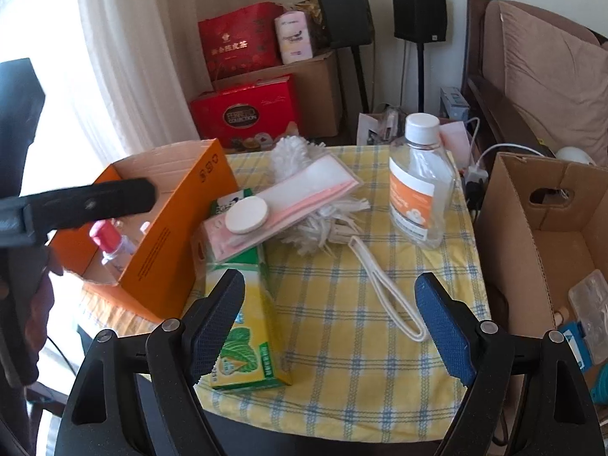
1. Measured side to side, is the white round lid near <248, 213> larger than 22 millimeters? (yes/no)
yes
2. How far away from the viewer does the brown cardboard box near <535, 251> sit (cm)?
16.5 centimeters
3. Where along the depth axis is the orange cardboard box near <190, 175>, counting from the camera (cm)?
26.9 centimeters
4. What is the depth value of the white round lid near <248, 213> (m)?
0.255 meters
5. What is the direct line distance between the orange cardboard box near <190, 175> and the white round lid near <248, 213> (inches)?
3.6 inches
